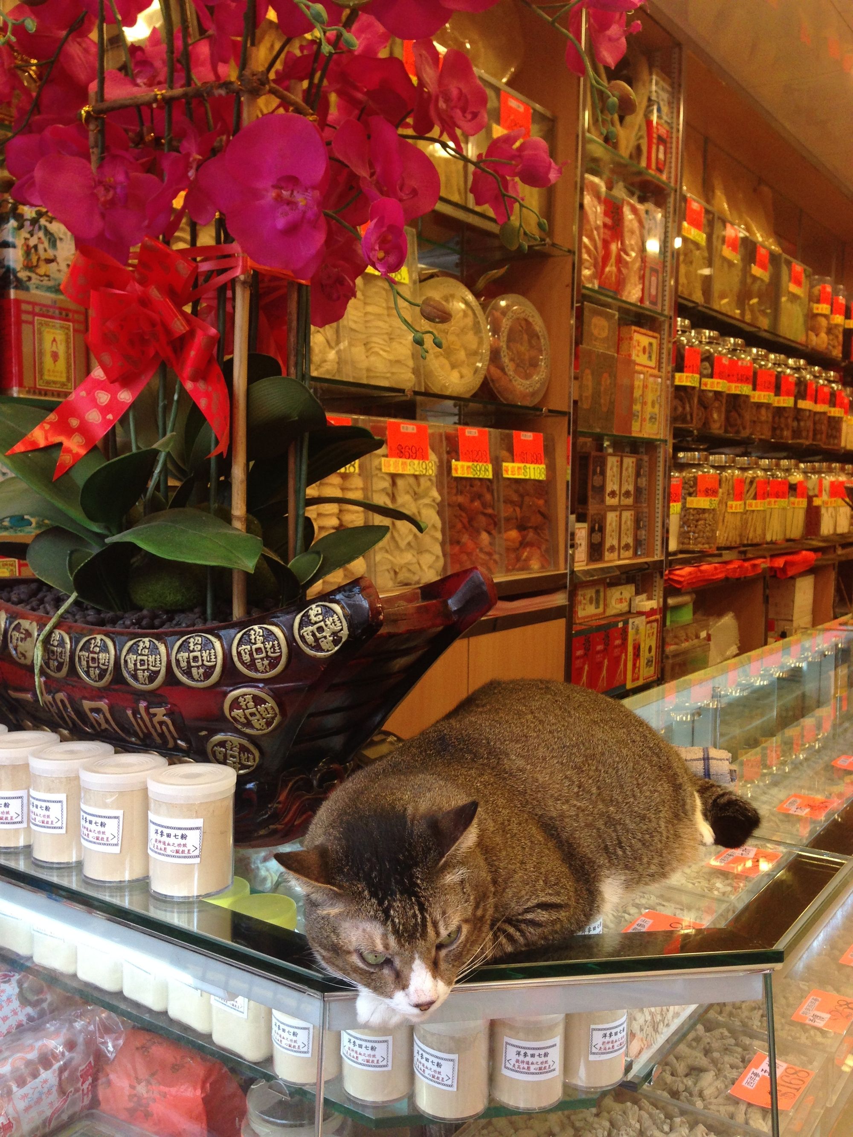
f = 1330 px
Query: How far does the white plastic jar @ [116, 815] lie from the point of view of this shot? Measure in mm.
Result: I'd estimate 889 mm.
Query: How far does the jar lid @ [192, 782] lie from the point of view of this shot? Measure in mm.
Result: I'd estimate 871 mm.
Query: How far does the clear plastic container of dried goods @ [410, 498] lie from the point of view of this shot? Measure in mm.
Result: I'd estimate 2329 mm.
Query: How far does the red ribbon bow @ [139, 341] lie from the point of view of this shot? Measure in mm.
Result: I'd estimate 924 mm.
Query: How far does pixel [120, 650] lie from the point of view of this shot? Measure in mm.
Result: I'd estimate 908 mm.
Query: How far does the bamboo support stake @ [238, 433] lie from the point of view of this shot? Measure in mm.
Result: I'd estimate 952 mm.
